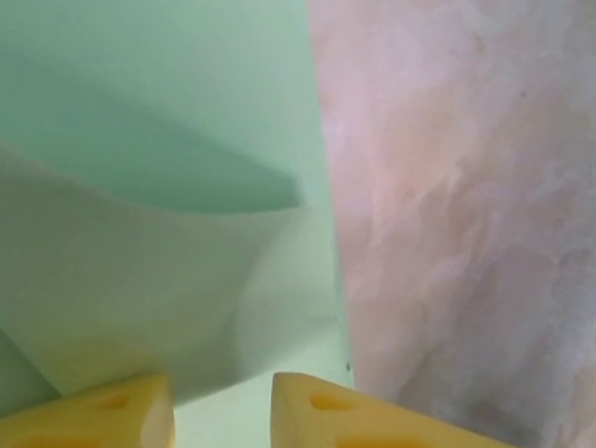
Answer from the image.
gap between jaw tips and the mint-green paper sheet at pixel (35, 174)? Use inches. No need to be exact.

2

